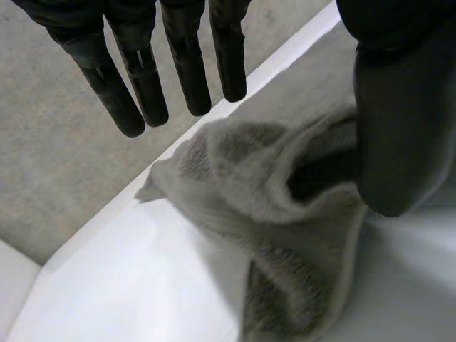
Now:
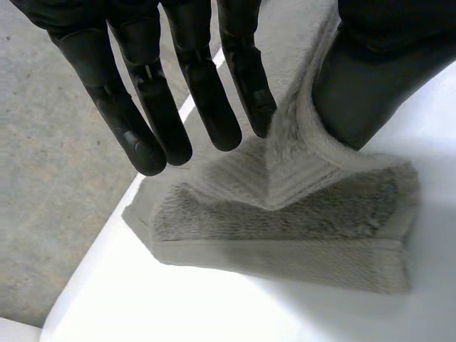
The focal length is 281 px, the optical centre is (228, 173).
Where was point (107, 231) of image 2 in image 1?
[117, 202]
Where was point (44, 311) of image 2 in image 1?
[48, 253]
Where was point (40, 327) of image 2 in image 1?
[42, 265]
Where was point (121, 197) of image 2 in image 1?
[138, 174]
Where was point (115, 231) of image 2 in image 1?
[123, 205]
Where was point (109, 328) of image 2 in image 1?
[91, 290]
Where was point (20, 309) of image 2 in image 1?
[29, 245]
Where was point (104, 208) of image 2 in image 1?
[120, 179]
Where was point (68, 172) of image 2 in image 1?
[98, 140]
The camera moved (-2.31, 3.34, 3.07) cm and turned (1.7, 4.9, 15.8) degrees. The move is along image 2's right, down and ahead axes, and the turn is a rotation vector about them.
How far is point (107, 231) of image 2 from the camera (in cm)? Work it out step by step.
In image 1: (117, 202)
Lens distortion: small
Without the rotation = (117, 202) rotated by (-1.7, -4.9, -15.8) degrees = (102, 245)
Shift in y = 245 - 231 = 14 px
Pixels from centre = 245 - 173 = 72 px
Depth = (focal length * move down - pixels from centre * move ahead) / shift = (281 * 3.34 - 72 * 3.07) / 14 = (938.54 - 221.04) / 14 = 717.5 / 14 = 51.2 cm
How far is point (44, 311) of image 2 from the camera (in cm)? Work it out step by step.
In image 1: (48, 253)
Lens distortion: small
Without the rotation = (48, 253) rotated by (-1.7, -4.9, -15.8) degrees = (43, 320)
Shift in y = 320 - 311 = 9 px, too small to triangulate
Depth by eye ≈ 54.1 cm
